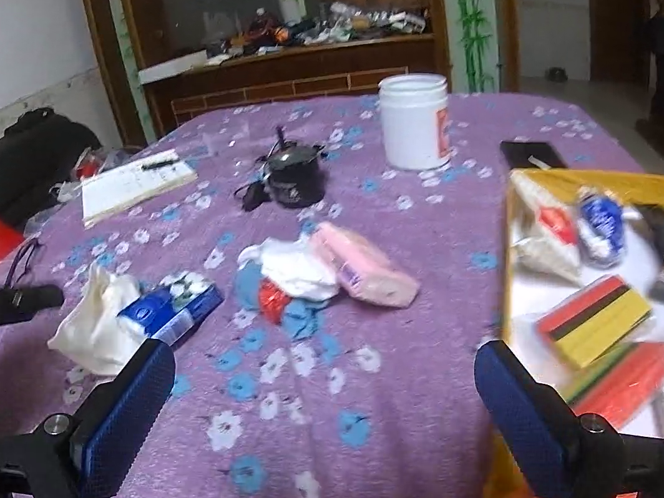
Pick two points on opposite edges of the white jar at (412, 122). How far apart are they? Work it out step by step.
Real size ≈ 8.3 cm
Endpoints: (380, 123), (448, 122)
Size in the image = sqrt((448 - 380)^2 + (123 - 122)^2) = 68 px
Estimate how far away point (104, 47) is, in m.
1.451
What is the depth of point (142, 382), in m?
0.088
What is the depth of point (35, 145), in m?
1.176
